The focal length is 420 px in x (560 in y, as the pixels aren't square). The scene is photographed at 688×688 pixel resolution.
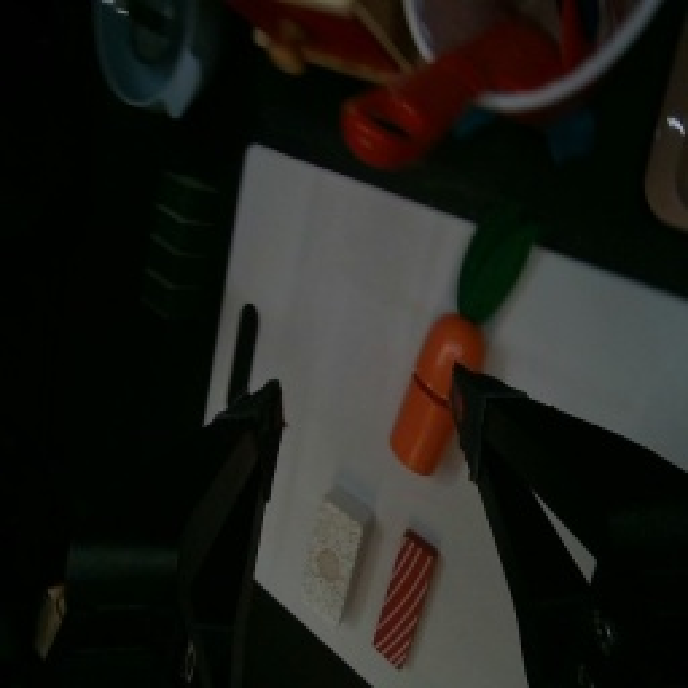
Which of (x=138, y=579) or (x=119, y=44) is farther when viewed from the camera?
(x=119, y=44)

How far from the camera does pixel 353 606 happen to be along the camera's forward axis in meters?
0.33

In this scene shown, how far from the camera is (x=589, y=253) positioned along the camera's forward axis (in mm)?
246

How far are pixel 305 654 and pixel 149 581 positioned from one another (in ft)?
1.11

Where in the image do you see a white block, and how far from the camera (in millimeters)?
(337,538), 312 millimeters

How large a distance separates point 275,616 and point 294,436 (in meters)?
0.13

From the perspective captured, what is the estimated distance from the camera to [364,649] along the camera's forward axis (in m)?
0.33

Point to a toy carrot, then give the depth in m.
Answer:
(431,393), 0.259 m

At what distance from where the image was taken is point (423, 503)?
30.1cm

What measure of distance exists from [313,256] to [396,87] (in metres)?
0.21

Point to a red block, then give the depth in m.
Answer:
[407,597], 0.299 m

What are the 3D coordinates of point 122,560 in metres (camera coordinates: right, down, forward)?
(-0.037, 0.027, 0.070)

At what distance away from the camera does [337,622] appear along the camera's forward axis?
0.32 metres

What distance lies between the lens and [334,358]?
32.9 cm

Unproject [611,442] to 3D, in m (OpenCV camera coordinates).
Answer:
(0.057, 0.016, 0.090)

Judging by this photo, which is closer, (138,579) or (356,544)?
(138,579)

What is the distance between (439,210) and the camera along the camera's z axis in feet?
0.94

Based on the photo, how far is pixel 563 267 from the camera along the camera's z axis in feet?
0.83

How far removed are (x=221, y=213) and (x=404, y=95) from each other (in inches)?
11.18

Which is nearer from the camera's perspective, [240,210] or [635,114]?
[635,114]
